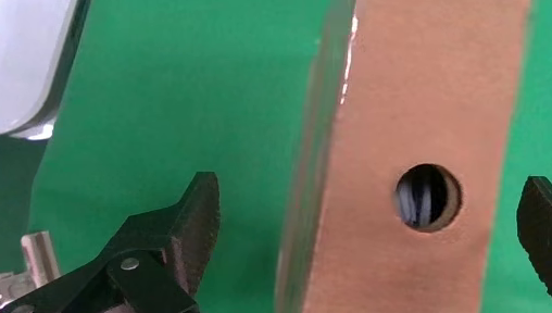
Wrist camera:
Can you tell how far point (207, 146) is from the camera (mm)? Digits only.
362
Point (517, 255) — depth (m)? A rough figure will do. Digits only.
0.36
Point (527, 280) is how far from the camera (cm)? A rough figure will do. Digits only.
36
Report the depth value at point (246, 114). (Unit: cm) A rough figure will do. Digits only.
36
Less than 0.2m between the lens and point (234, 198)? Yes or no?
No
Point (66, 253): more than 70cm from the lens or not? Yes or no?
No
